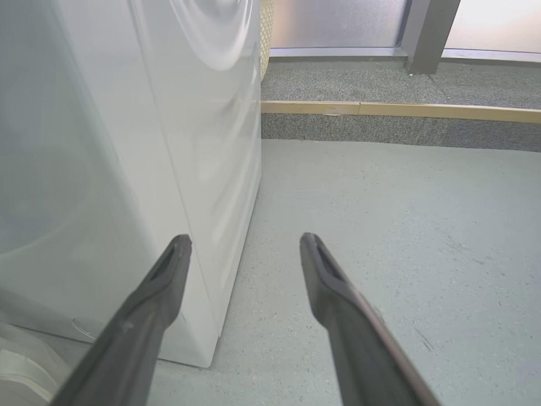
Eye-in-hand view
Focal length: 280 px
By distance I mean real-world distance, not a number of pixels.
[request] Point <417, 87> to point <106, 164>, how far?
[reply] roughly 0.951 m
[request] Calculate the distance from point <75, 190> to point <110, 273>.
[reply] roughly 0.091 m
[request] Now find how far point <50, 295> is from point <125, 91>.
[reply] roughly 0.247 m
[request] Looking at this photo, what's the depth of point <417, 87>?
[reply] roughly 0.861 m
[request] Tell me the distance from the viewpoint to point <75, 190>.
[reply] roughly 0.149 m
[request] What's the z-distance of point <125, 91> from the camera?
[reply] roughly 0.138 m
